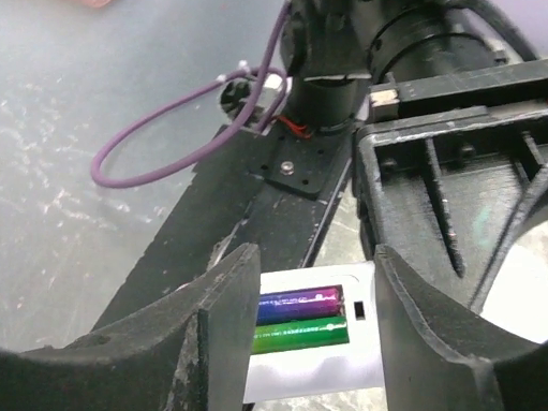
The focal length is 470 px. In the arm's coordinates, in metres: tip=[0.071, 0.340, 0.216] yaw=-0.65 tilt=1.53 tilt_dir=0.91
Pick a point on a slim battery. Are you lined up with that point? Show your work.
Slim battery: at (297, 335)
Where the gripper would land if lowered straight down: (309, 285)
Gap right in the image: about -0.002 m
Gap up in the image: about -0.018 m
Image right, in the arm's axes = (cos(yaw), sin(yaw)) = (cos(-0.65), sin(-0.65)) = (0.796, -0.605)
Image up, in the arm's axes = (-sin(yaw), cos(yaw)) = (0.605, 0.796)
Move = gap right * image right + gap up * image up = -0.002 * (0.796, -0.605) + (-0.018) * (0.605, 0.796) = (-0.012, -0.013) m
Target = tip + move = (0.071, 0.340) + (-0.012, -0.013) = (0.059, 0.327) m
Length of the move = sqrt((-0.012)^2 + (-0.013)^2) = 0.018 m
Lined up (within 0.02 m)? 0.018 < 0.02, so yes
